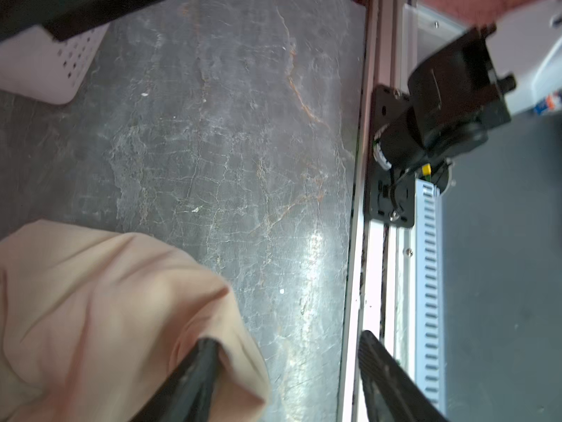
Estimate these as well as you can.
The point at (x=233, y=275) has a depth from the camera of 25 centimeters.
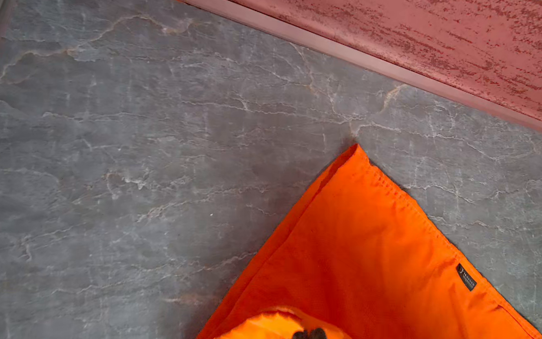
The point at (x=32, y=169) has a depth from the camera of 30 centimeters.
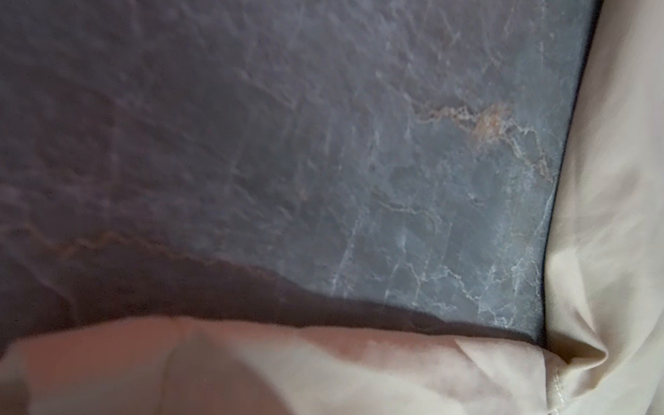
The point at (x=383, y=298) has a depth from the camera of 11 centimeters.
